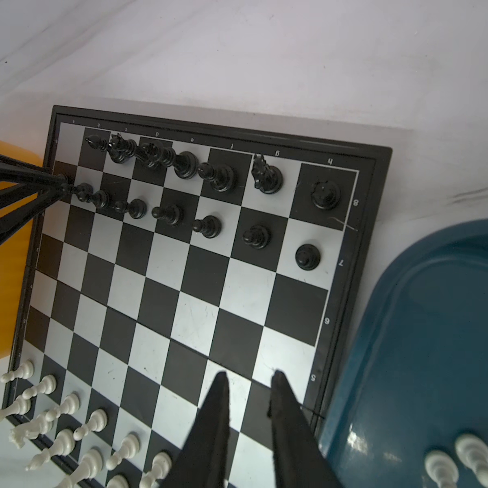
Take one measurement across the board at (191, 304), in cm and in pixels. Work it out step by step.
Physical span ≈ 23.8 cm
Edge pixels: (167, 452), (222, 127)
Span in pixels = √((222 − 167)² + (452 − 127)²) = 330 px
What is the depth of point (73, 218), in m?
0.262
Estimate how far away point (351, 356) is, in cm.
12.2
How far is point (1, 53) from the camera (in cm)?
35.6
